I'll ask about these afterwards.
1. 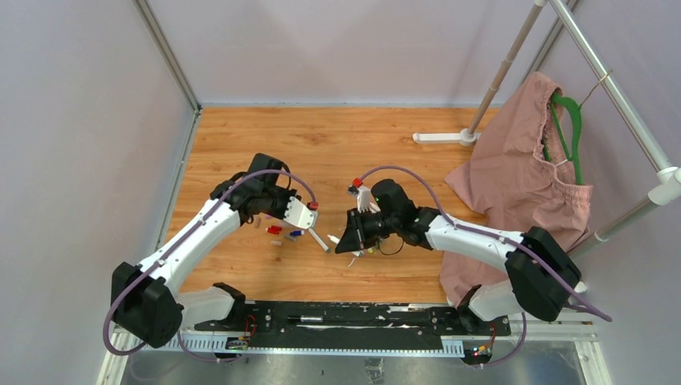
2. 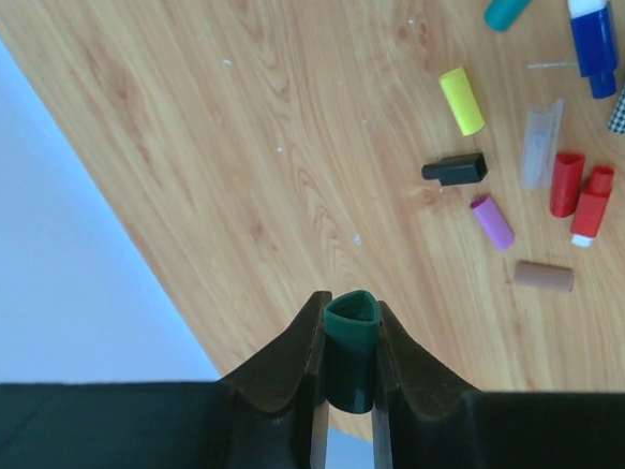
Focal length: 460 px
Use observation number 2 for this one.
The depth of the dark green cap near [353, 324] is 11.3 cm.
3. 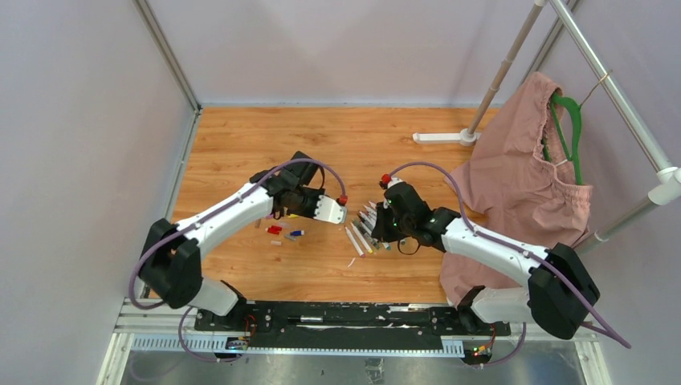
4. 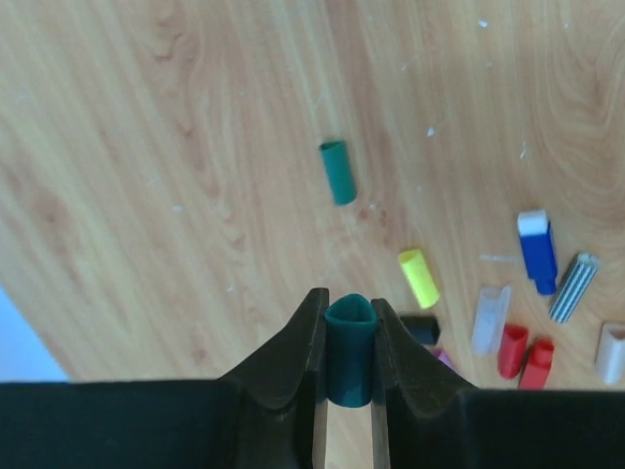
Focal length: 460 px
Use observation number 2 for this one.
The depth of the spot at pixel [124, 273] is 60.5 cm.
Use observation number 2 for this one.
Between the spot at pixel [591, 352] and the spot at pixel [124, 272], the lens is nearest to the spot at pixel [591, 352].
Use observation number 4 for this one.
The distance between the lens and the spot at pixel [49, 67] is 29.0 cm.
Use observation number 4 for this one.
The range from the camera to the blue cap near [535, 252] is 19.5 cm.
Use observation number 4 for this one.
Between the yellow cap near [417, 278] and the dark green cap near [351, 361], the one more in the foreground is the dark green cap.
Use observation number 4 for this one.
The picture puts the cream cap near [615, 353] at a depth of 20.1 cm.
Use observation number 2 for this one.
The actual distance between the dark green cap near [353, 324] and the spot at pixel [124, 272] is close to 55.1 cm.
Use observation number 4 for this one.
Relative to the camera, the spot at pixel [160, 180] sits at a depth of 29.8 cm.
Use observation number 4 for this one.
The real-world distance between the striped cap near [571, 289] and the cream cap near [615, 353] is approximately 3.9 cm.
